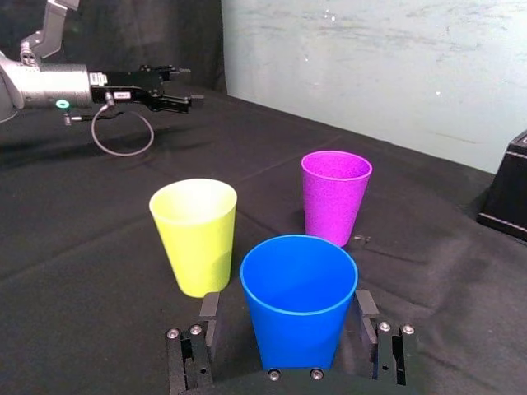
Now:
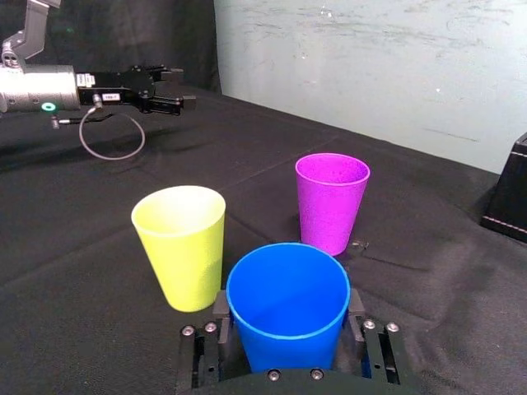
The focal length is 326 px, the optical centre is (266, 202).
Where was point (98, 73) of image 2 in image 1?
[110, 72]
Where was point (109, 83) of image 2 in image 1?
[120, 82]
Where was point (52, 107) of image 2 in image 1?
[66, 104]
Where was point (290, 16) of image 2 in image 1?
[294, 19]
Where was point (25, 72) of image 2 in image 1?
[41, 70]
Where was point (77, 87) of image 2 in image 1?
[90, 86]
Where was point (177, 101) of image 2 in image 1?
[185, 100]
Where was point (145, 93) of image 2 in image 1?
[155, 92]
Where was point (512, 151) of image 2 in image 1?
[507, 151]
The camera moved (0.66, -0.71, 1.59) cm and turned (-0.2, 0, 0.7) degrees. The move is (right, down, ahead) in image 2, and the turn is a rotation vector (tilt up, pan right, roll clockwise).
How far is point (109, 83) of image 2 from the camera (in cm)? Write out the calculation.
Match in image 1: (120, 82)
Lens distortion: small
With the camera's turn undone = (120, 82) rotated by (0.2, 0, -0.7) degrees = (118, 83)
Parallax in x = 118 - 109 = 9 px, too small to triangulate
Depth by eye ~ 42.9 cm
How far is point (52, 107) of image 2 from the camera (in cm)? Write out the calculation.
Match in image 1: (66, 104)
Lens distortion: small
With the camera's turn undone = (66, 104) rotated by (0.2, 0, -0.7) degrees = (65, 105)
Parallax in x = 65 - 52 = 13 px
Pixels from centre = 65 - 266 = -201 px
Depth = (focal length * move right - pixels from centre * move ahead) / parallax = (326 * 0.66 - (-201) * 1.59) / 13 = (215.16 - (-319.59)) / 13 = 534.75 / 13 = 41.1 cm
